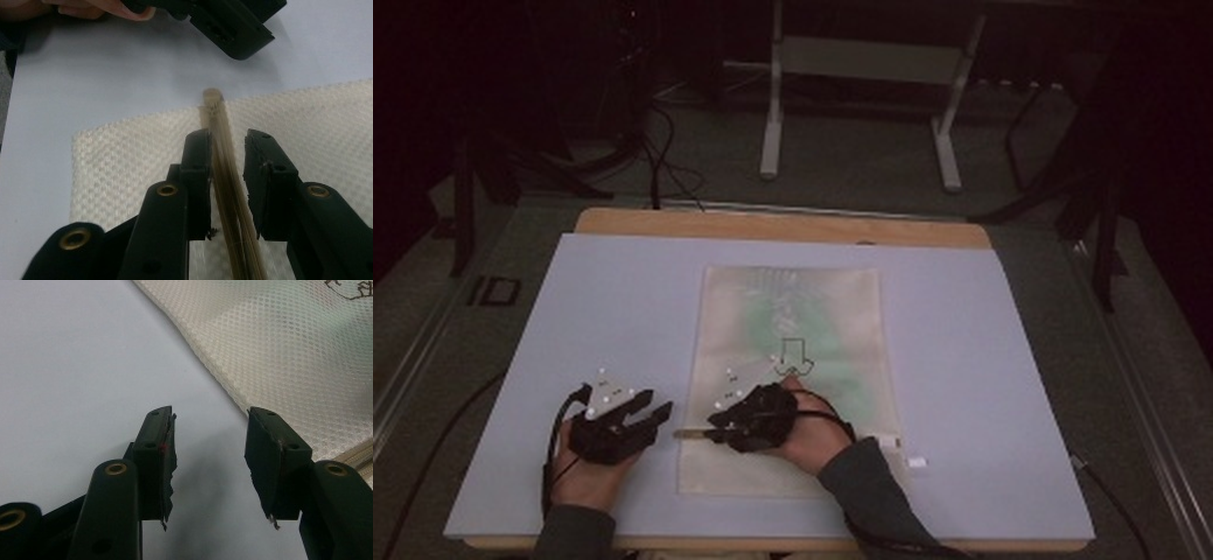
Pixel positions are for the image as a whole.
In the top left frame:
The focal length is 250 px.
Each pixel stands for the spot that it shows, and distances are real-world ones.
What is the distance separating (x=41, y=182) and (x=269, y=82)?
15.2 centimetres

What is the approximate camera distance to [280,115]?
151 mm

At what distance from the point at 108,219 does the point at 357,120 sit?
0.149 metres

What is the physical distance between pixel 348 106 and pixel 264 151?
0.348ft

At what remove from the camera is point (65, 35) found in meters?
0.202

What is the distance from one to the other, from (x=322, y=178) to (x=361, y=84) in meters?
0.074

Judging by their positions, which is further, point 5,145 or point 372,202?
point 5,145

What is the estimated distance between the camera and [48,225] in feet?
0.452

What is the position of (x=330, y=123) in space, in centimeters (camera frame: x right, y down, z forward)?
(8.5, -1.0, 14.4)

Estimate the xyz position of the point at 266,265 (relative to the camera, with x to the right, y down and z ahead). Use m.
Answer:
(0.031, 0.048, 0.094)

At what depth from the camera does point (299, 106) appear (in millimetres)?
153

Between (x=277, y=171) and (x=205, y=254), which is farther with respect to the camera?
(x=205, y=254)

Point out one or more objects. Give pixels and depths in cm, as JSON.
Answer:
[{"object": "thin rod", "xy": [229, 174], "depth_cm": 11.5}]

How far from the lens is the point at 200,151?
82mm

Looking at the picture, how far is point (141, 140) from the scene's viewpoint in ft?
0.500

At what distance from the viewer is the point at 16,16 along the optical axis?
0.667 ft

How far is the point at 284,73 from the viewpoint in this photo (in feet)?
0.545

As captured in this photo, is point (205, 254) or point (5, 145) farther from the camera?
point (5, 145)
